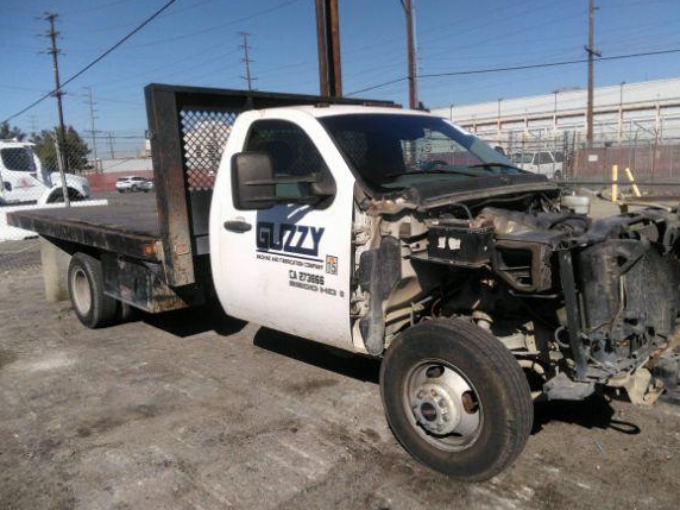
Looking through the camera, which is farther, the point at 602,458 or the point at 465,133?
the point at 465,133

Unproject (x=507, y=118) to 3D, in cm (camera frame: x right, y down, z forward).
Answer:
(1848, -1513, 6295)

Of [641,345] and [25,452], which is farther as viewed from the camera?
[25,452]

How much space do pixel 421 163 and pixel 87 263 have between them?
3.91 metres

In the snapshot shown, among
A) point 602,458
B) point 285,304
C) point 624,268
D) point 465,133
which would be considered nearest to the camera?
point 624,268

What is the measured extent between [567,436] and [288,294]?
2.02 metres

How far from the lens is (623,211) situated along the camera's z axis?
3.69 metres

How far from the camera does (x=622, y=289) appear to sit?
291cm

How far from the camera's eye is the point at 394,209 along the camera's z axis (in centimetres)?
325

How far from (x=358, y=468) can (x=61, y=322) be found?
16.1 feet

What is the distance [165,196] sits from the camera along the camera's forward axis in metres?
4.46

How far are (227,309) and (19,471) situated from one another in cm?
170

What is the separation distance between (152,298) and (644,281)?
151 inches

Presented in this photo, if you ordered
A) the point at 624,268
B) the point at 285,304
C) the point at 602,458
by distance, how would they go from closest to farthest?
the point at 624,268
the point at 602,458
the point at 285,304

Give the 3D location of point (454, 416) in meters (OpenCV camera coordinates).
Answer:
(0.63, 0.88, 3.12)

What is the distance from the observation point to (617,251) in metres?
2.79

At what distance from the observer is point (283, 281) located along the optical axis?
3.92 metres

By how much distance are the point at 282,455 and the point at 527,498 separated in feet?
4.71

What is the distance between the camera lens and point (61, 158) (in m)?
10.8

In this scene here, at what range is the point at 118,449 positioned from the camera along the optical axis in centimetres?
367

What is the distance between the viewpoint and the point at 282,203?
3718 millimetres

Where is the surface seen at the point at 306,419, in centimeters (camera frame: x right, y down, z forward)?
(-23, 114, 400)

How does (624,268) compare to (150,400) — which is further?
(150,400)
